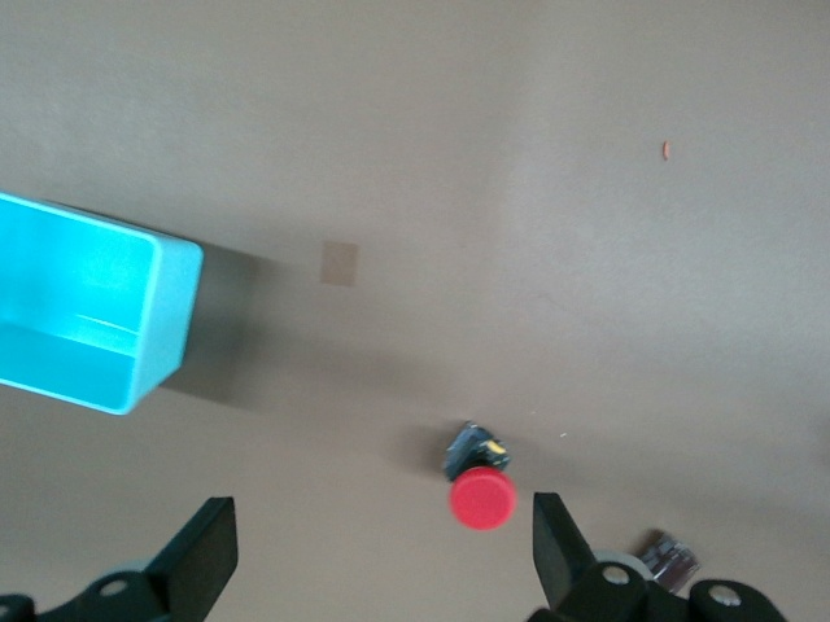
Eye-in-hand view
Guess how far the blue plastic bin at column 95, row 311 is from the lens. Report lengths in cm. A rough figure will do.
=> 36 centimetres
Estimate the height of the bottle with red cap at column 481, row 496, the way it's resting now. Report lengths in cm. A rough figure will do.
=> 8 centimetres
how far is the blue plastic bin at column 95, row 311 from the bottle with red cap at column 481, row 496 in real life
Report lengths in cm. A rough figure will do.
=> 30 centimetres
